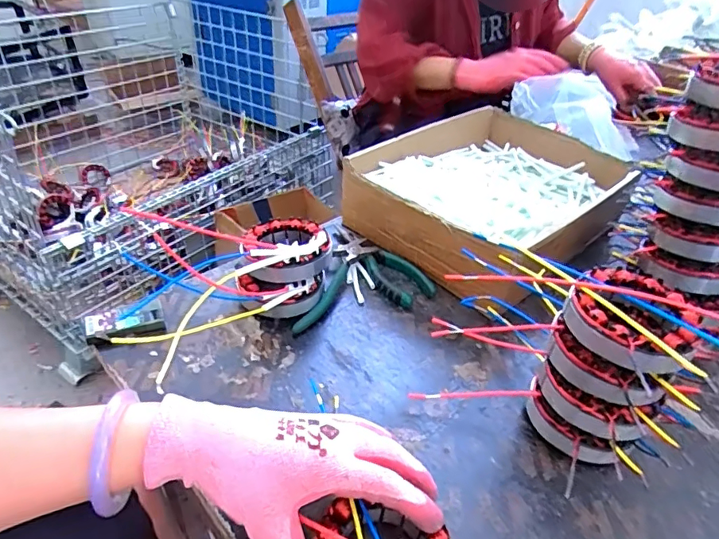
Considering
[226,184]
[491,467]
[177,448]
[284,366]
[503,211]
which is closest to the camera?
[177,448]

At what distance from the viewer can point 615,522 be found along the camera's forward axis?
35.7 cm

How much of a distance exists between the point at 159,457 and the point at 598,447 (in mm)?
309

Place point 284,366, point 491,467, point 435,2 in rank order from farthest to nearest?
point 435,2
point 284,366
point 491,467

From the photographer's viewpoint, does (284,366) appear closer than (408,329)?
Yes

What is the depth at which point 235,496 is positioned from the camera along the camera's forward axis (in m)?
0.283

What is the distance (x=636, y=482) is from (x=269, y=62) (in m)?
1.308

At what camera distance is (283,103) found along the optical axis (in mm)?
1422

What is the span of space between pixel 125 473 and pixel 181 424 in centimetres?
3.9

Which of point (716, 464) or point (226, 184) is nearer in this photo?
point (716, 464)

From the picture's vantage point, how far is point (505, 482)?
1.238 feet

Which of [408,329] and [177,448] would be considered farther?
[408,329]

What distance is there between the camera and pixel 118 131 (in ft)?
5.918

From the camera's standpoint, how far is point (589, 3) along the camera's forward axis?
1751 millimetres

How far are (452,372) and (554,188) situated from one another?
357 mm

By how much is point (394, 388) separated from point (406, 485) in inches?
5.41

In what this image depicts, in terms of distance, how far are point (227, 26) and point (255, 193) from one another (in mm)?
487

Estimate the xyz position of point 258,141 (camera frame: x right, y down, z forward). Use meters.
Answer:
(-0.309, -0.392, 1.533)

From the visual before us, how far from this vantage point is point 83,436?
0.285m

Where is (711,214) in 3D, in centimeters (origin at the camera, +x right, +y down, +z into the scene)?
(30.7, -4.8, 43.9)

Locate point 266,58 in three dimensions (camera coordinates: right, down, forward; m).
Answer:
(-0.253, -0.571, 1.358)

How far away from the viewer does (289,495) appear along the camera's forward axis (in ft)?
0.941

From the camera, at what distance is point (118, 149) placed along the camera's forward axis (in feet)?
5.451
